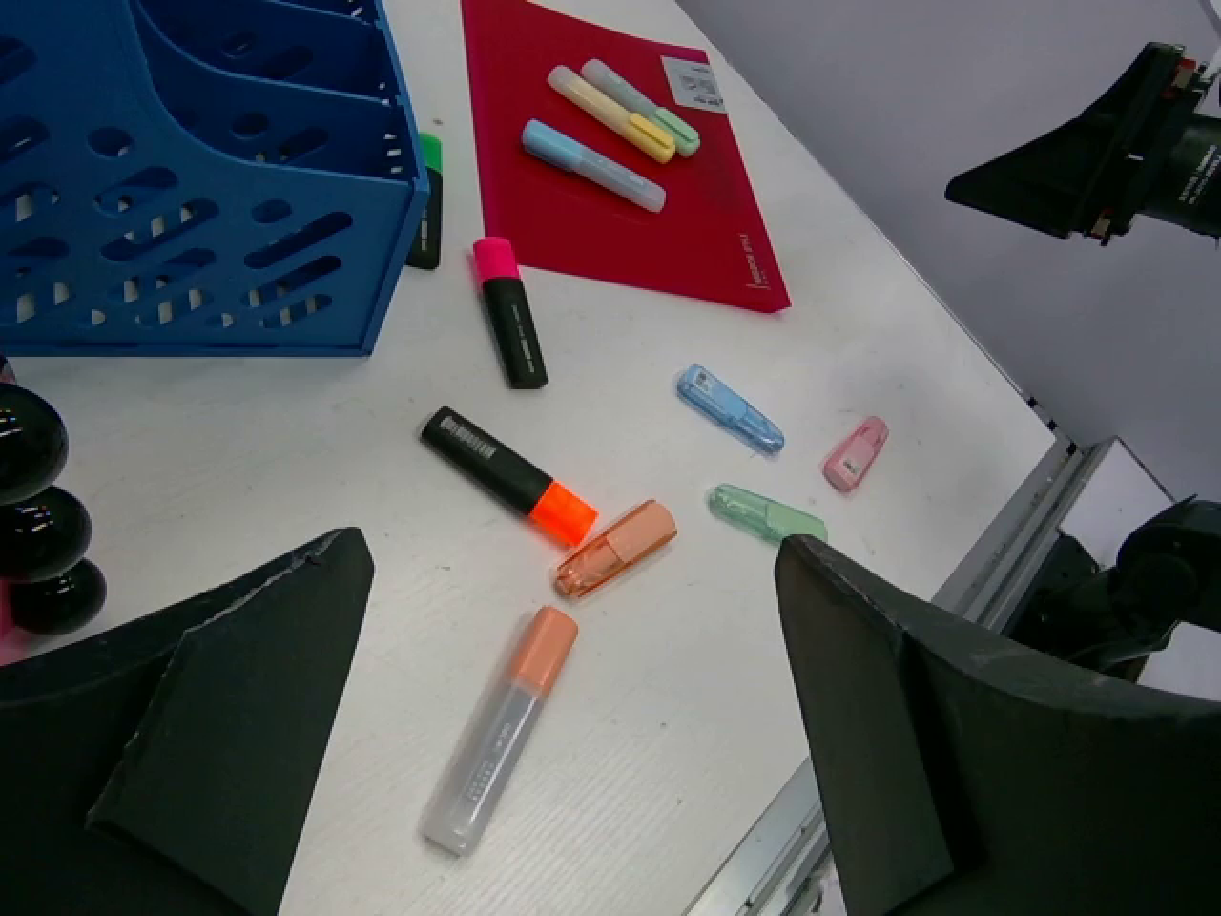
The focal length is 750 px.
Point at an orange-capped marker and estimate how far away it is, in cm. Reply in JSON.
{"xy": [460, 815], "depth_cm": 32.1}
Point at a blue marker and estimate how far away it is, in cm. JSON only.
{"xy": [701, 390], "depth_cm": 50.6}
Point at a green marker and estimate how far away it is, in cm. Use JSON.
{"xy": [748, 510], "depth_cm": 47.6}
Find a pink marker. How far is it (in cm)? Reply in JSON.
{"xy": [849, 462], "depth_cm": 53.8}
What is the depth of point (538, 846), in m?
0.338
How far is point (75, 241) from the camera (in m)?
0.289
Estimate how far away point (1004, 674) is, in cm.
7.7
